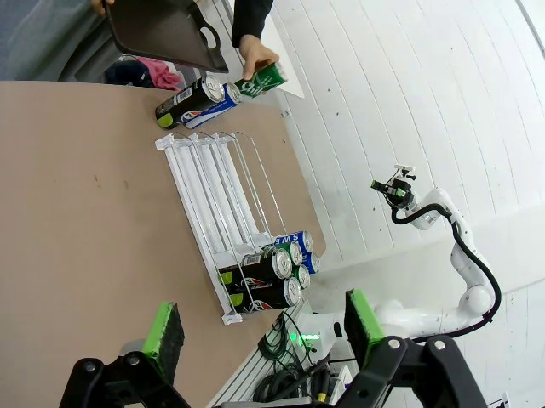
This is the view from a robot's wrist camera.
Q1. What's the front-to-back distance from the spot at column 264, row 376 to the spot at column 509, row 342, relative to the camera?
A1. About 0.93 m

Q2. What's the front-to-back distance from the spot at column 14, row 118 to the spot at column 479, row 49, relative to the camera?
A2. About 1.27 m

Q3. What's the front-to-back distance from the spot at column 71, row 281 to the spot at column 533, row 148, relative to the camera?
A3. About 1.19 m

